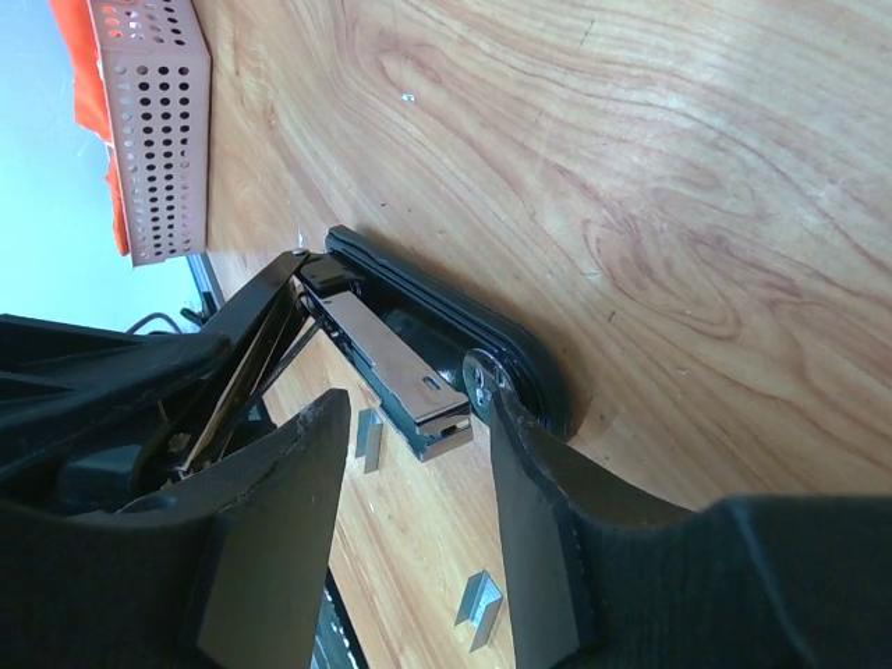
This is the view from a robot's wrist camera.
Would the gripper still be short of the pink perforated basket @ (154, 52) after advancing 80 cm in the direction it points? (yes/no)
No.
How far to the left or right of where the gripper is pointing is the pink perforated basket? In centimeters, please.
Left: 23 cm.
